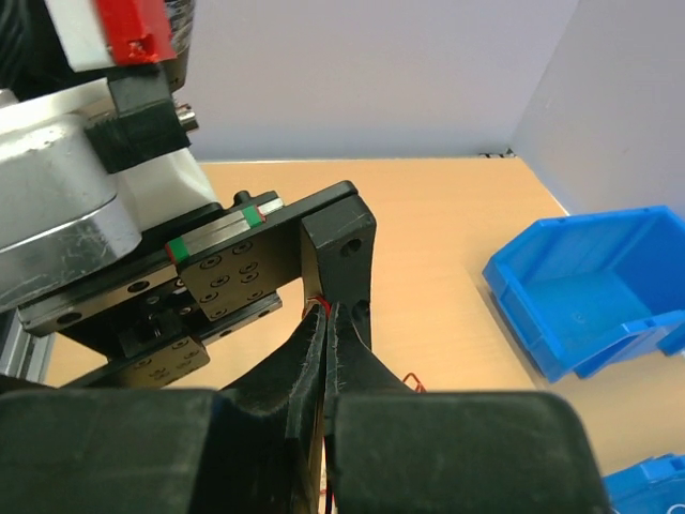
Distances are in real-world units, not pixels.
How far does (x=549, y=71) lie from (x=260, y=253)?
74.0cm

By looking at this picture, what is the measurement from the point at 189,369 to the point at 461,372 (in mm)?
339

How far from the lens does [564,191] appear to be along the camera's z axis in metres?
0.693

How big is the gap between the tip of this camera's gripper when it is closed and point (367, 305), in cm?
1.7

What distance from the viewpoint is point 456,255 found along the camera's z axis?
57.5cm

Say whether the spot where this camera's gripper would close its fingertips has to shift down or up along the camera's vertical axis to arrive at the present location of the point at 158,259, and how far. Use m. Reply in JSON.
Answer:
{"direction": "up", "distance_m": 0.019}

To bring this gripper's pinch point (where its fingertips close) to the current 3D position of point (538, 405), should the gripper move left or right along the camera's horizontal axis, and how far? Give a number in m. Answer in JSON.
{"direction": "right", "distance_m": 0.021}

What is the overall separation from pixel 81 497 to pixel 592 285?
64.7 centimetres

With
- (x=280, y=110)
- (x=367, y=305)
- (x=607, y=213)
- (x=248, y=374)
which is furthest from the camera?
(x=280, y=110)

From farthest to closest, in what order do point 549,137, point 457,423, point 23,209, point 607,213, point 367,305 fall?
point 549,137 → point 607,213 → point 367,305 → point 23,209 → point 457,423

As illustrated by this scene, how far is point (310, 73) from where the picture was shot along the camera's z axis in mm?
620

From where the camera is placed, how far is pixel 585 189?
653 mm

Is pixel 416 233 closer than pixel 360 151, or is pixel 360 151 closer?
pixel 416 233

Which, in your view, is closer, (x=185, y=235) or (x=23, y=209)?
(x=23, y=209)

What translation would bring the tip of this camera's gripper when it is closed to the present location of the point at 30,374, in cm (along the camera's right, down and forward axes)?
(-28.6, 8.7, 23.9)

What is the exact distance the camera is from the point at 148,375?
168 millimetres

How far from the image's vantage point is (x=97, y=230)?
0.072 meters

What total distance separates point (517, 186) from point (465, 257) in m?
0.219

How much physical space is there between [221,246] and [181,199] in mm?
17

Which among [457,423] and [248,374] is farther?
[248,374]

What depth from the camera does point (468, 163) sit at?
28.84 inches

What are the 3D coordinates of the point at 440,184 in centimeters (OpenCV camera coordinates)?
(15.4, -12.1, 68.0)

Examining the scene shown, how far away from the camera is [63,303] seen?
118 millimetres

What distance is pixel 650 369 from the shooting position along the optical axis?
0.494 meters

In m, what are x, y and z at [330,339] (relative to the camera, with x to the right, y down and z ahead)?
(-0.004, 0.020, 0.108)

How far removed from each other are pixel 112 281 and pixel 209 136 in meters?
0.591

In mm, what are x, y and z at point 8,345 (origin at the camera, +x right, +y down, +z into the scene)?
(-322, 82, 399)
